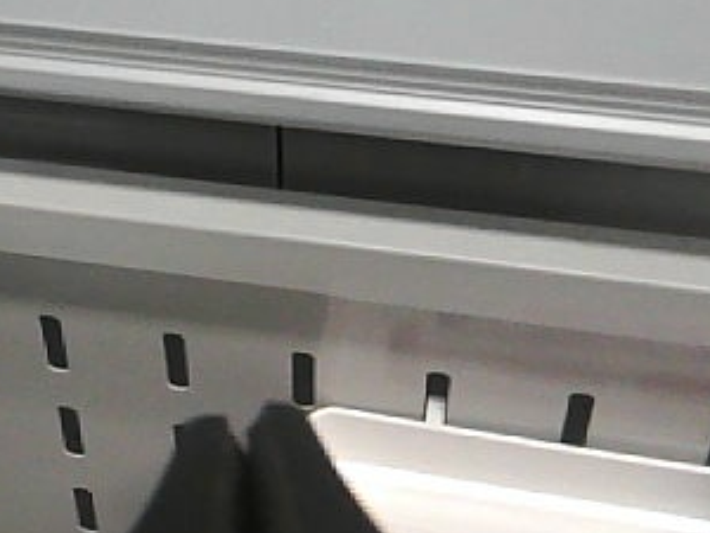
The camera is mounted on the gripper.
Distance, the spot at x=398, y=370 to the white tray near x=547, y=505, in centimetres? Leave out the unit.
5.9
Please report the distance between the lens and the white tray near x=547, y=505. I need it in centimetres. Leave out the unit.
35.5
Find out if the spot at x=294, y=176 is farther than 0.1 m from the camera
yes
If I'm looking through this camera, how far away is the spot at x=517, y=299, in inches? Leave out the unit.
11.9
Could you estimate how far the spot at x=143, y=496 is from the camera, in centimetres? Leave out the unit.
40.3
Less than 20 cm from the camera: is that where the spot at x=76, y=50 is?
no
